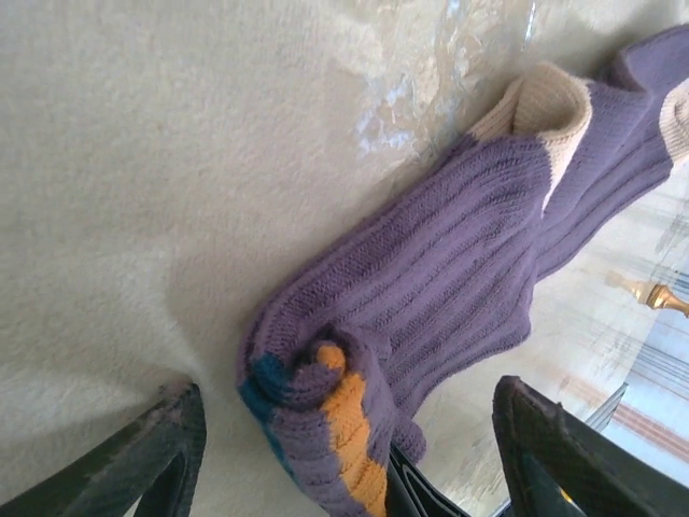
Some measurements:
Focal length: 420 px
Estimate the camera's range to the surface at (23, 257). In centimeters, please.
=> 6.4
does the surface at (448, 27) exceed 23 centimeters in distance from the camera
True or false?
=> false
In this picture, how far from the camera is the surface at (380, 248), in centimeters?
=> 10.4
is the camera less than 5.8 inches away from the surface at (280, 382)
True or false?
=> true
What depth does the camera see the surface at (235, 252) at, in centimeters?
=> 8.8
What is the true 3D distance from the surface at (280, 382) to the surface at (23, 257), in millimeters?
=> 50
